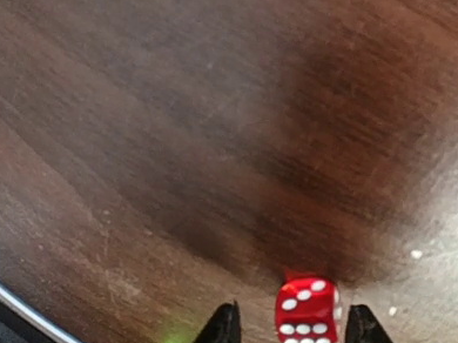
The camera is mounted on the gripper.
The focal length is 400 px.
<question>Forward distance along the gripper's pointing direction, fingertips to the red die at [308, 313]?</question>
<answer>Roughly 0.5 centimetres</answer>
